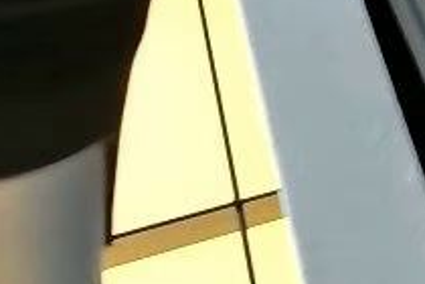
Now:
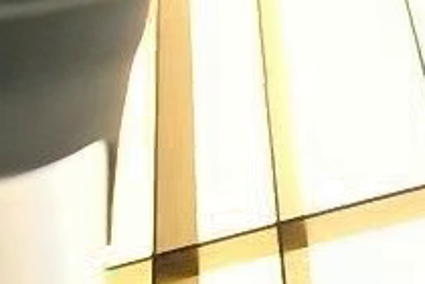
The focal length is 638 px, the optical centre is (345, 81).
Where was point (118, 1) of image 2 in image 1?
on the gripper
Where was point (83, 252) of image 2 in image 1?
on the gripper
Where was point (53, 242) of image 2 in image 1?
on the gripper
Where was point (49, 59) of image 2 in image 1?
on the gripper
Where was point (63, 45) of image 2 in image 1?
on the gripper
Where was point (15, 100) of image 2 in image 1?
on the gripper
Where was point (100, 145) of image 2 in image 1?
on the gripper
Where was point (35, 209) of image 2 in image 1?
on the gripper
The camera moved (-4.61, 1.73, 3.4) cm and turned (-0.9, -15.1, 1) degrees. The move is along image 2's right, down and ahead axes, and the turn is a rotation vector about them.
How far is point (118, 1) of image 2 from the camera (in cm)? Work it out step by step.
Same point in image 1: it moves with the camera, so can't triangulate
Depth by eye ≈ 6.4 cm
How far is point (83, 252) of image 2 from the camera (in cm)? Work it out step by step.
Same point in image 1: it moves with the camera, so can't triangulate
Depth by eye ≈ 7.7 cm
